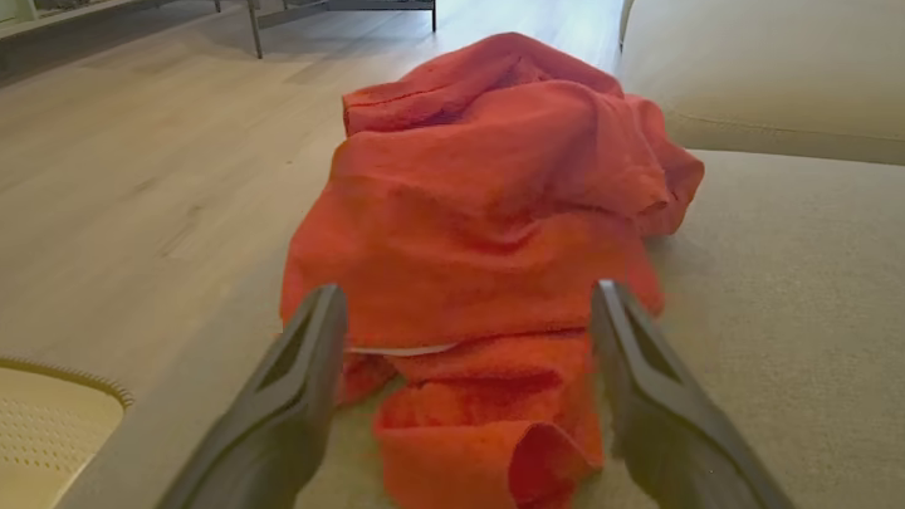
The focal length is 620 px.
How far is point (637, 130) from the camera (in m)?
0.26
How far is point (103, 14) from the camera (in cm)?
263.9
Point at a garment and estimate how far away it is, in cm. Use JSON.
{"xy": [488, 246], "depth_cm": 24.0}
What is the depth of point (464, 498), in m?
0.19
